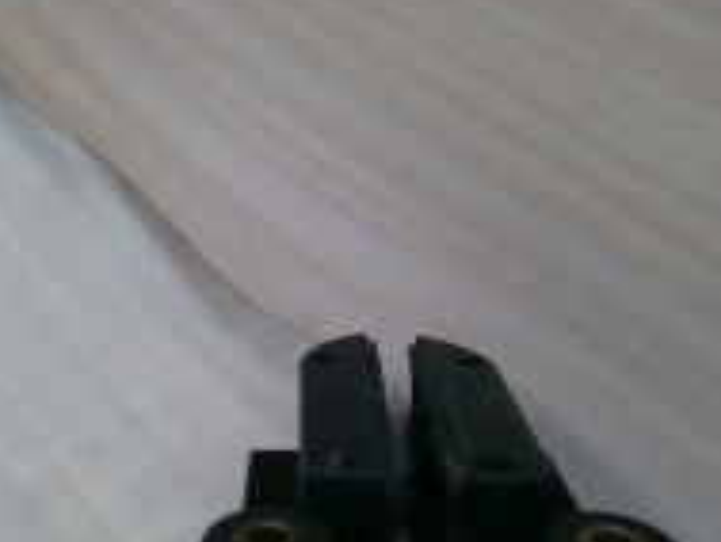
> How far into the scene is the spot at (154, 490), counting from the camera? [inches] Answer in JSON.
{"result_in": 4.6}
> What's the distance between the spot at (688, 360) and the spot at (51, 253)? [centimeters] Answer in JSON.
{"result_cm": 10.3}
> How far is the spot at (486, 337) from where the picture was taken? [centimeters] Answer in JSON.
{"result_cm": 12.7}
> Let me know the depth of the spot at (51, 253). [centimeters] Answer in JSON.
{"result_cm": 13.9}
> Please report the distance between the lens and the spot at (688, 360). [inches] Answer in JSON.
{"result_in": 4.9}
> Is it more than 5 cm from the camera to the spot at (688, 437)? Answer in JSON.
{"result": true}
